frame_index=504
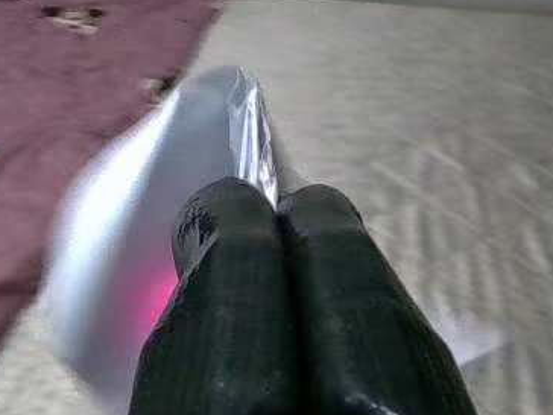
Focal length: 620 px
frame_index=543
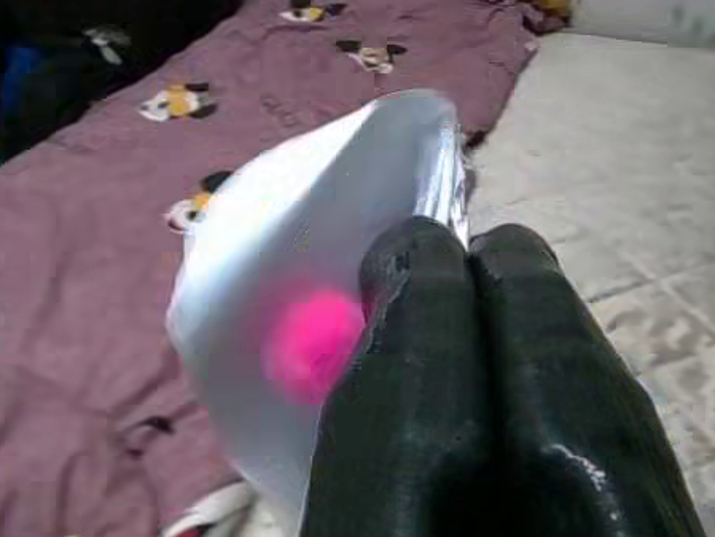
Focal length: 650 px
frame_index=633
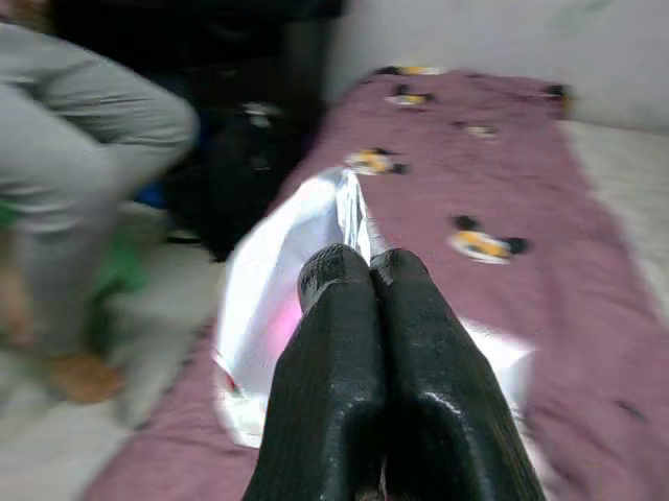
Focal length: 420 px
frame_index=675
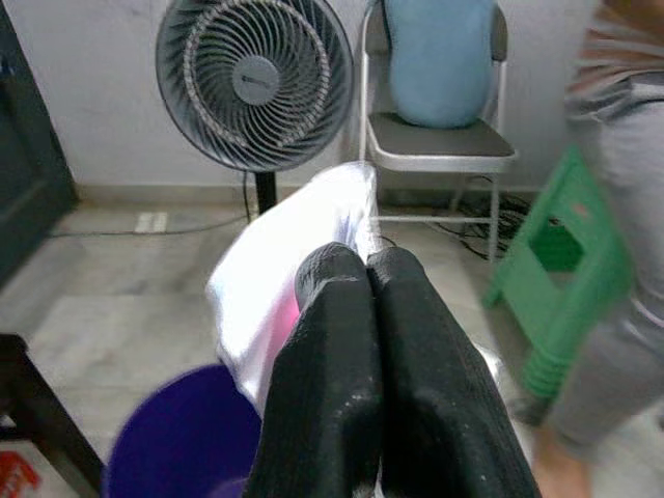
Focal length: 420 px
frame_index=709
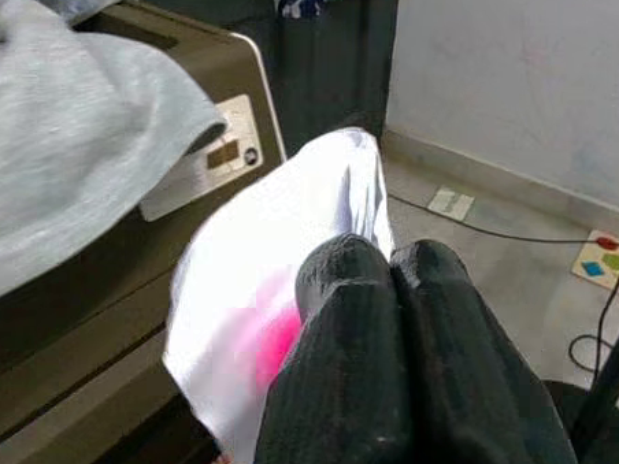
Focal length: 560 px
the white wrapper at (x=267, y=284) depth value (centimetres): 12.0
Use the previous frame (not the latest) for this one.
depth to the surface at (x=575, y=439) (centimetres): 73.0
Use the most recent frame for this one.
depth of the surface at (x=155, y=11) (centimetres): 42.9
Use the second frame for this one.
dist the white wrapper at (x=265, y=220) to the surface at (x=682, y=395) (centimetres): 53.9
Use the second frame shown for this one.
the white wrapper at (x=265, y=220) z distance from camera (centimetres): 10.9
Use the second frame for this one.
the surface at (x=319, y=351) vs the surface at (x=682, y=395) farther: surface at (x=682, y=395)
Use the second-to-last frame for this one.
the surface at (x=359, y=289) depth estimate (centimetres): 7.3
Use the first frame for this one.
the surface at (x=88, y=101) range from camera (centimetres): 90.1
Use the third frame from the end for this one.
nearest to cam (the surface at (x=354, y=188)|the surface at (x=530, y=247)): surface at (x=354, y=188)
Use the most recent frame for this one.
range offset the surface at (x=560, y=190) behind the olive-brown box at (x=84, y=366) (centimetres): 99.3
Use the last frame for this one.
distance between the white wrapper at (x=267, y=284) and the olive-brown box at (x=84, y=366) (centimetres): 22.9
